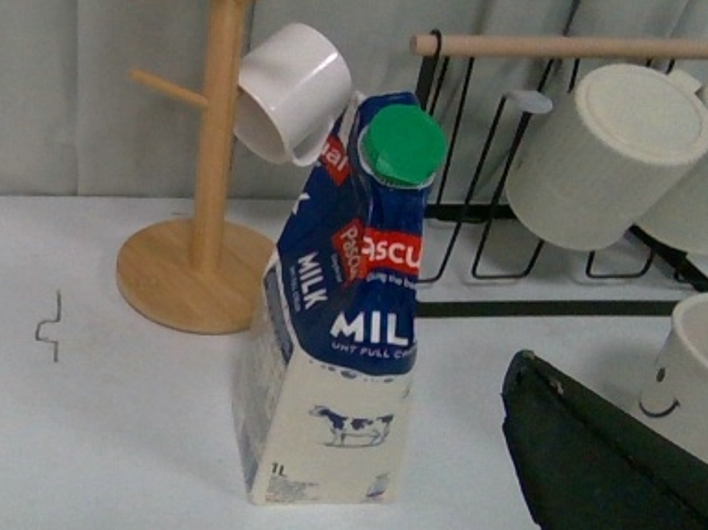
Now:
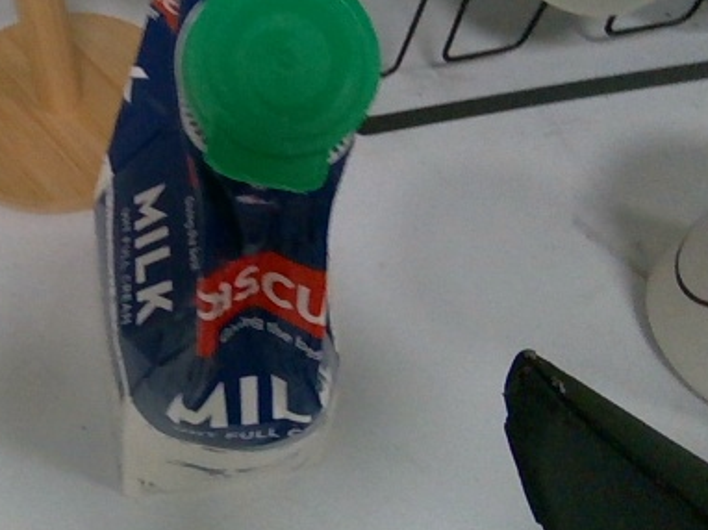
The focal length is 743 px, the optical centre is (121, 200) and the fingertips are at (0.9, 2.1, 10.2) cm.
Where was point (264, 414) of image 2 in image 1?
[382, 337]
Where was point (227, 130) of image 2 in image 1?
[385, 158]
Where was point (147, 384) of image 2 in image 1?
[314, 327]
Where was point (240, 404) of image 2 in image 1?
[371, 327]
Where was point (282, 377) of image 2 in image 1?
[394, 311]
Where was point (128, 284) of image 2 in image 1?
[297, 295]
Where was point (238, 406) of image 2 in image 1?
[370, 328]
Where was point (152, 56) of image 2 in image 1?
[315, 187]
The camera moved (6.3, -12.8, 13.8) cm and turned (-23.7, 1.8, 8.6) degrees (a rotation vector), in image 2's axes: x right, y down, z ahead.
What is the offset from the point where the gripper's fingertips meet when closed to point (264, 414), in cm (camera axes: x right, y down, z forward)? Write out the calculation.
In image 1: (382, 337)
Lens distortion: small
With the camera's turn undone = (382, 337) rotated by (23.7, -1.8, -8.6) degrees = (355, -14)
Shift in y = -14 - 414 = -428 px
Pixels from centre = -14 - 200 = -214 px
Depth = (focal length × move down - pixels from centre × move ahead) / shift = (743 × (-12.8) - (-214) × 13.8) / (-428) = (-9510.4 - (-2953.2)) / (-428) = -6557.2 / (-428) = 15.3 cm
Right of the camera = (x - centre x) × depth / focal length = (264 - 121) × 15.3 / 743 = 2.9 cm
Down from the camera = (y - centre y) × depth / focal length = (414 - 200) × 15.3 / 743 = 4.4 cm
Offset = (right, down, depth) - fingertips = (2.9, 4.4, 15.3) - (0.9, 2.1, 10.2) = (2.0, 2.3, 5.1) cm
Between the fingers? no
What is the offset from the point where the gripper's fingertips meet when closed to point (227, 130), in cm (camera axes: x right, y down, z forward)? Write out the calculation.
In image 1: (385, 158)
Lens distortion: small
With the camera's turn undone = (385, 158) rotated by (23.7, -1.8, -8.6) degrees = (356, -219)
Shift in y = -219 - 130 = -349 px
Pixels from centre = -219 - 200 = -419 px
Depth = (focal length × move down - pixels from centre × move ahead) / shift = (743 × (-12.8) - (-419) × 13.8) / (-349) = (-9510.4 - (-5782.2)) / (-349) = -3728.2 / (-349) = 10.7 cm
Right of the camera = (x - centre x) × depth / focal length = (227 - 121) × 10.7 / 743 = 1.5 cm
Down from the camera = (y - centre y) × depth / focal length = (130 - 200) × 10.7 / 743 = -1.0 cm
Offset = (right, down, depth) - fingertips = (1.5, -1.0, 10.7) - (0.9, 2.1, 10.2) = (0.6, -3.1, 0.5) cm
Between the fingers? no
